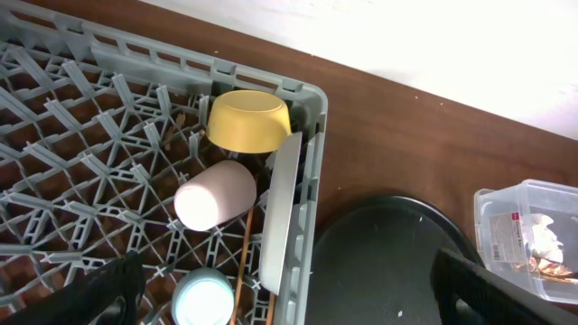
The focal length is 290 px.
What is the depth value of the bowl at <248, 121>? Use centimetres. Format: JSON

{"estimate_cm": 36.4}

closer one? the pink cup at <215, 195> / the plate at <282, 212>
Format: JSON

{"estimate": "plate"}

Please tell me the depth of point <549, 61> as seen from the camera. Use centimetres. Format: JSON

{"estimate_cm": 49.4}

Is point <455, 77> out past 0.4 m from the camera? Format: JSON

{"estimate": true}

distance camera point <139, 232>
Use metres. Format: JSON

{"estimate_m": 0.385}

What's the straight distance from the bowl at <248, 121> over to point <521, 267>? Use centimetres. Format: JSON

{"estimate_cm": 47.7}

